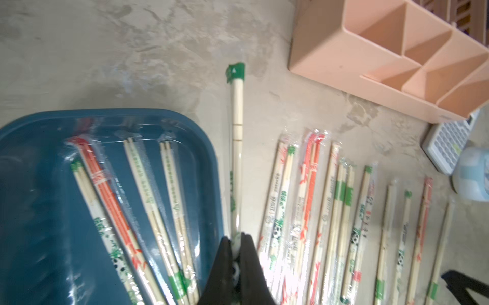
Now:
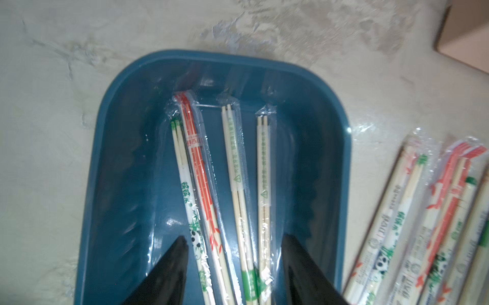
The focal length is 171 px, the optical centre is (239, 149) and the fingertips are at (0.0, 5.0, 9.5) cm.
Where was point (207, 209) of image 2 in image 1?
[125, 235]
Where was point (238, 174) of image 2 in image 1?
[149, 196]
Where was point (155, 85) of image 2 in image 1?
[42, 137]
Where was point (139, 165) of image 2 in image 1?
[42, 215]
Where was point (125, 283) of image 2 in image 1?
out of view
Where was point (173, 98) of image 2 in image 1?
[67, 142]
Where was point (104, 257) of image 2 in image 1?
out of view
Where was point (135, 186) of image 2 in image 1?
[39, 236]
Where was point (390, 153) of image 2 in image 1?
[271, 150]
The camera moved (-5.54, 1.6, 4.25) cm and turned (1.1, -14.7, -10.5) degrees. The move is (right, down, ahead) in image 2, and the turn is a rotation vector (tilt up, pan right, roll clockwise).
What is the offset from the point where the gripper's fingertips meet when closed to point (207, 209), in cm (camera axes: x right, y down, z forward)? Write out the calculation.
In image 1: (125, 235)
Lens distortion: small
With the camera's turn undone = (125, 235) rotated by (-1.1, 14.7, 10.5) degrees = (168, 212)
Shift in x = 168 − 207 = -39 px
Pixels from centre = 168 − 239 = -71 px
Depth = (focal length × move right − pixels from centre × move ahead) / shift = (171 × (-5.54) − (-71) × 4.25) / (-39) = (-947.34 − (-301.75)) / (-39) = -645.59 / (-39) = 16.6 cm
Right of the camera ≈ -3.0 cm
Down from the camera ≈ 5.4 cm
From the fingertips = (right, down, depth) − fingertips = (-3.0, 5.4, 16.6) − (0.0, 5.0, 9.5) = (-3.0, 0.4, 7.1) cm
Between the fingers? no
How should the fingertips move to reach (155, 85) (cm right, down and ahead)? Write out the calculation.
In image 1: (42, 137)
Lens distortion: small, but non-square pixels can throw off triangulation
Depth ≈ 13.6 cm
Right of the camera ≈ -6.6 cm
Down from the camera ≈ -4.7 cm
From the fingertips = (right, down, depth) − fingertips = (-6.6, -4.7, 13.6) − (0.0, 5.0, 9.5) = (-6.6, -9.7, 4.1) cm
Between the fingers? no
